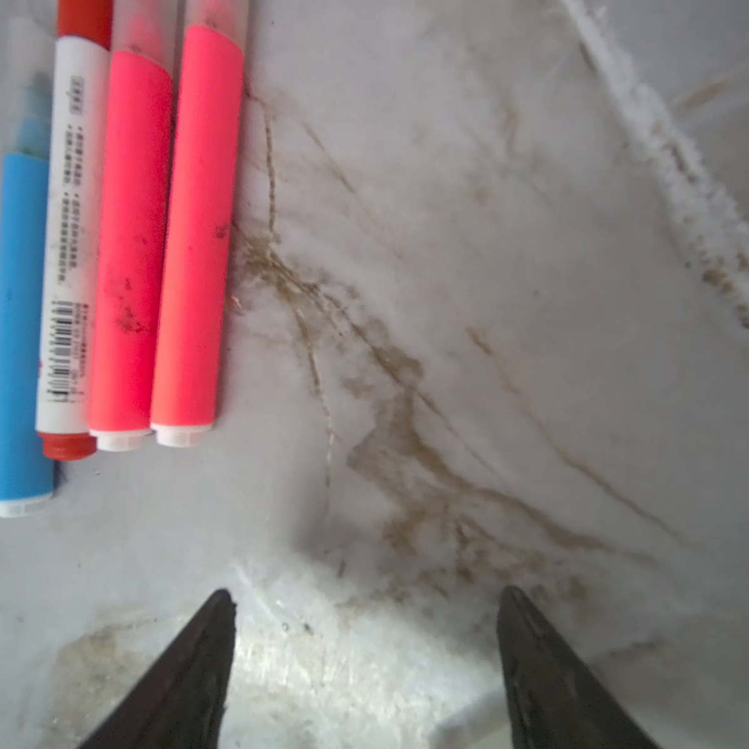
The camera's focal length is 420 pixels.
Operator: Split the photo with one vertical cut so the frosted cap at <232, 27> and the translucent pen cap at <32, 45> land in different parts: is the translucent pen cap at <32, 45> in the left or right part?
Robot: Left
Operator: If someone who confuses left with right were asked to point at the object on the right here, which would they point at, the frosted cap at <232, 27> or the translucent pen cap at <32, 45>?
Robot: The translucent pen cap
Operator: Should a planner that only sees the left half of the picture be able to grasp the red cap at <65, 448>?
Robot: Yes
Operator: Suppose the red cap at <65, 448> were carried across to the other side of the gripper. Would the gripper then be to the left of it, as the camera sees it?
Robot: Yes
